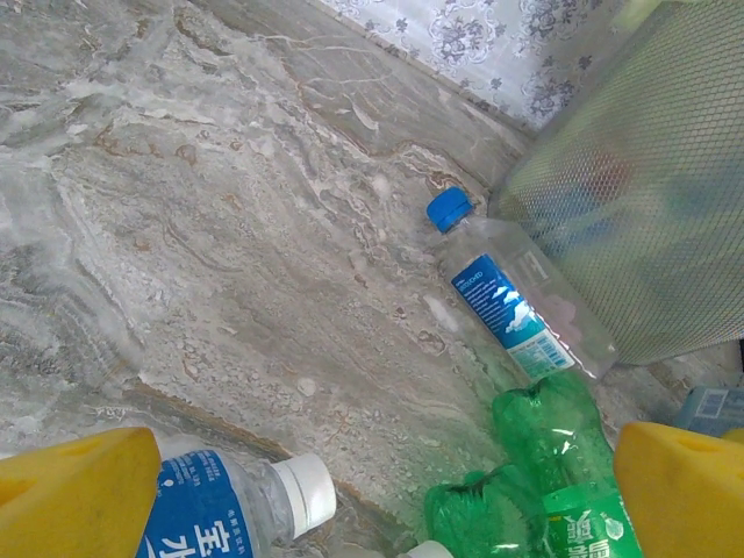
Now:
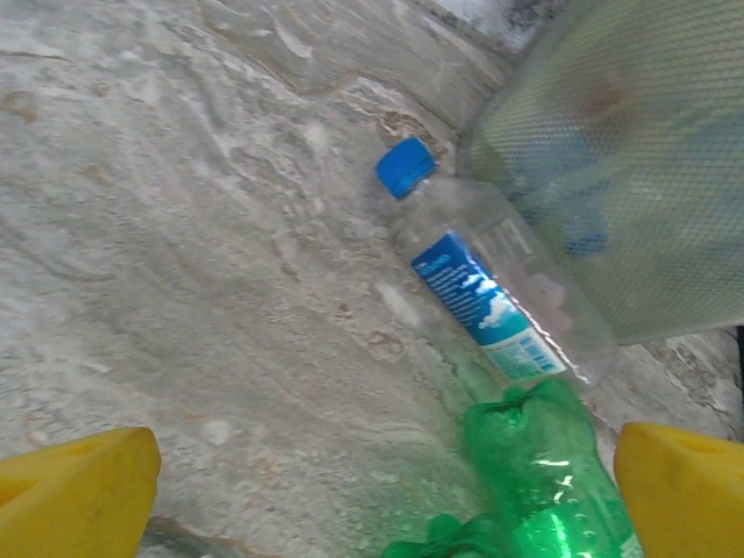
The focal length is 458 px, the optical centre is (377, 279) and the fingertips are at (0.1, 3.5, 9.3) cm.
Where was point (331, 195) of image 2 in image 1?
[392, 228]
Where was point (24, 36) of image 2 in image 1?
[191, 110]
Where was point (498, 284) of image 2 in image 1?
[520, 294]
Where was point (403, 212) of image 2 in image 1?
[446, 245]
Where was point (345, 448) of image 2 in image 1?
[399, 414]
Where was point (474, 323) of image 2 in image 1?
[502, 328]
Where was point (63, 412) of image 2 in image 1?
[207, 356]
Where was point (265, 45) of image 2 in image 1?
[346, 120]
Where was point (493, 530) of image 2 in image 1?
[514, 474]
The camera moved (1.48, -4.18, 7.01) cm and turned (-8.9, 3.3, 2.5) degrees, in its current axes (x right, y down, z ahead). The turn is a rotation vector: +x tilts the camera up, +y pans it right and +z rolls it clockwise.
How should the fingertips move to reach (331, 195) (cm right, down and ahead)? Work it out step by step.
In image 1: (392, 228)
Lens distortion: small
Corrected for the turn = (392, 228) rotated by (8.9, -3.3, -2.5) degrees = (362, 154)
Parallax in y = 154 − 195 = -41 px
Pixels from centre = 154 − 279 = -125 px
Depth = (focal length × move down − pixels from centre × move ahead) ÷ parallax = (458 × (-4.18) − (-125) × 7.01) ÷ (-41) = (-1914.44 − (-876.25)) ÷ (-41) = -1038.19 ÷ (-41) = 25.3 cm
Right of the camera = (x − centre x) × depth ÷ focal length = (331 − 377) × 25.3 ÷ 458 = -2.5 cm
Down from the camera = (y − centre y) × depth ÷ focal length = (195 − 279) × 25.3 ÷ 458 = -4.6 cm
From the fingertips = (right, down, depth) − fingertips = (-2.5, -4.6, 25.3) − (0.1, 3.5, 9.3) = (-2.6, -8.1, 16.0) cm
Between the fingers? no
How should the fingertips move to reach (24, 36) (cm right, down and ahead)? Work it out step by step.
In image 1: (191, 110)
Lens distortion: small
Corrected for the turn = (191, 110) rotated by (8.9, -3.3, -2.5) degrees = (135, 27)
Parallax in x = 135 − 24 = 111 px
Pixels from centre = 135 − 377 = -242 px
Depth = (focal length × move right − pixels from centre × move ahead) ÷ parallax = (458 × 1.48 − (-242) × 7.01) ÷ 111 = (677.84 − (-1696.42)) ÷ 111 = 2374.26 ÷ 111 = 21.4 cm
Right of the camera ≈ -16.7 cm
Down from the camera ≈ -11.5 cm
From the fingertips = (right, down, depth) − fingertips = (-16.7, -11.5, 21.4) − (0.1, 3.5, 9.3) = (-16.8, -15.0, 12.1) cm
Between the fingers? no
